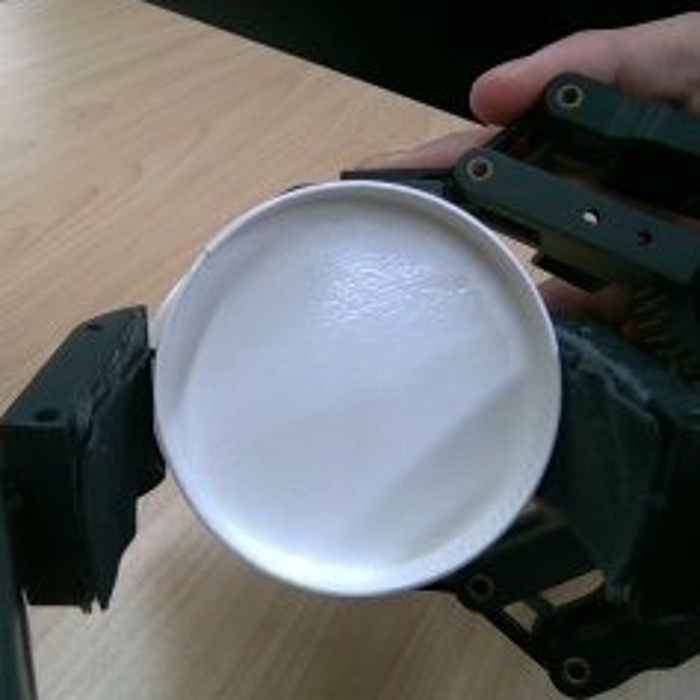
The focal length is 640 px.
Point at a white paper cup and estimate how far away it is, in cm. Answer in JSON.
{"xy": [355, 352], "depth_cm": 9.1}
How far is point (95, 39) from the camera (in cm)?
48.4
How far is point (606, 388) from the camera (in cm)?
7.9
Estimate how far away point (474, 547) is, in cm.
8.5
